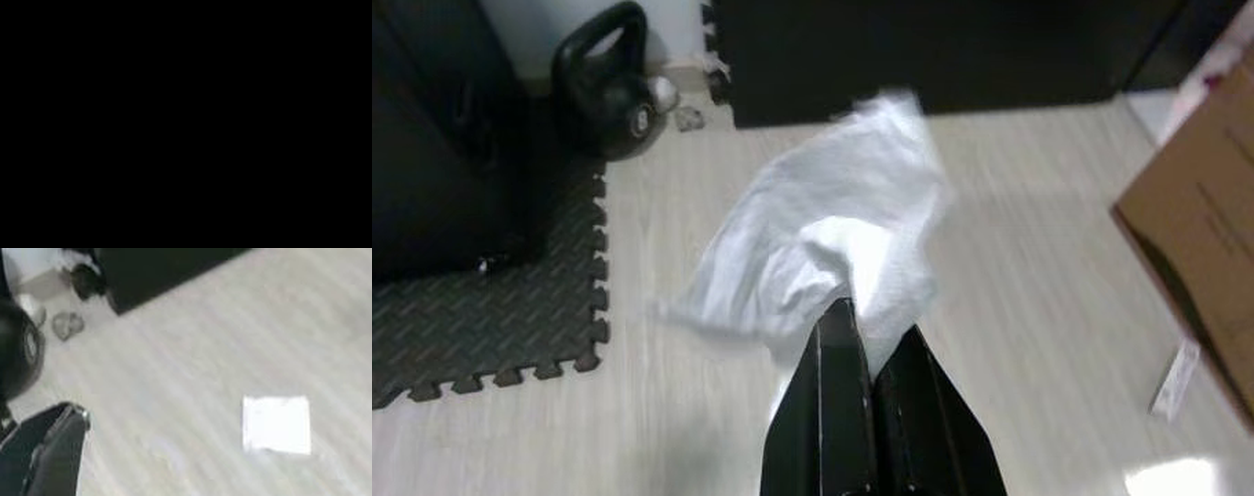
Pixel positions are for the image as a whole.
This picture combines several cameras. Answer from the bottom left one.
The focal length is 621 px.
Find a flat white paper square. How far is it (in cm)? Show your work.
Position in the image: (278, 425)
Edges: (241, 426), (310, 426)
Size in the image = 310 − 241 = 69 px
Real size ≈ 10.1 cm
Distance from the camera = focal length × real size ÷ size in the image = 621 × 10.1 ÷ 69 = 90.9 cm
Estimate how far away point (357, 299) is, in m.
1.057
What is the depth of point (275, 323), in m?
1.039
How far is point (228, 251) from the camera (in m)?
1.086
